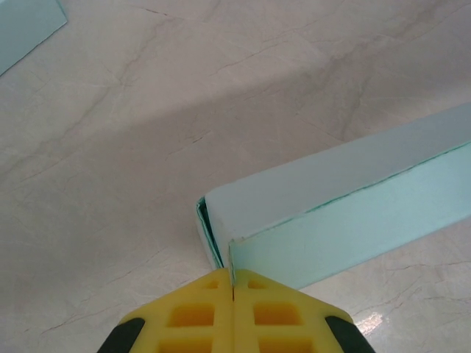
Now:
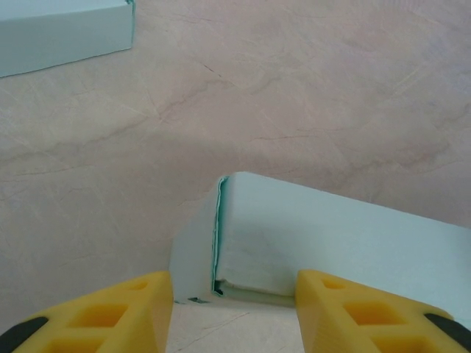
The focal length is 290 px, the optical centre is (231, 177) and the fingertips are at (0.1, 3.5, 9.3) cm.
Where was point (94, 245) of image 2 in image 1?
[106, 218]
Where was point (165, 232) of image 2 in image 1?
[162, 188]
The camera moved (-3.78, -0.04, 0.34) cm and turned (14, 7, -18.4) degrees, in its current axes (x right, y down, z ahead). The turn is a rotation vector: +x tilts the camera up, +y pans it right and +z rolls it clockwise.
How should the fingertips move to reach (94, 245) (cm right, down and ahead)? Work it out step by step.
Same point in image 1: (106, 218)
Lens distortion: small
Corrected for the turn = (106, 218) rotated by (-14, -7, 18.4) degrees = (34, 244)
Shift in x = 34 - 94 = -60 px
Pixels from centre = 34 - 231 = -197 px
Depth = (focal length * move right - pixels from centre * move ahead) / shift = (290 * (-3.78) - (-197) * 0.34) / (-60) = (-1096.2 - (-66.98)) / (-60) = -1029.22 / (-60) = 17.2 cm
Right of the camera = (x - centre x) * depth / focal length = (94 - 231) * 17.2 / 290 = -8.1 cm
Down from the camera = (y - centre y) * depth / focal length = (245 - 177) * 17.2 / 290 = 4.0 cm
Offset = (right, down, depth) - fingertips = (-8.1, 4.0, 17.2) - (0.1, 3.5, 9.3) = (-8.2, 0.5, 7.9) cm
Would the fingertips close on that exact spot? no
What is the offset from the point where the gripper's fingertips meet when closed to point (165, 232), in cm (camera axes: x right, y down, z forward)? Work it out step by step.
Same point in image 1: (162, 188)
Lens distortion: small
Corrected for the turn = (162, 188) rotated by (-14, -7, 18.4) degrees = (109, 231)
Shift in x = 109 - 165 = -56 px
Pixels from centre = 109 - 231 = -122 px
Depth = (focal length * move right - pixels from centre * move ahead) / shift = (290 * (-3.78) - (-122) * 0.34) / (-56) = (-1096.2 - (-41.48)) / (-56) = -1054.72 / (-56) = 18.8 cm
Right of the camera = (x - centre x) * depth / focal length = (165 - 231) * 18.8 / 290 = -4.3 cm
Down from the camera = (y - centre y) * depth / focal length = (232 - 177) * 18.8 / 290 = 3.6 cm
Offset = (right, down, depth) - fingertips = (-4.3, 3.6, 18.8) - (0.1, 3.5, 9.3) = (-4.4, 0.1, 9.5) cm
Would the fingertips close on that exact spot? no
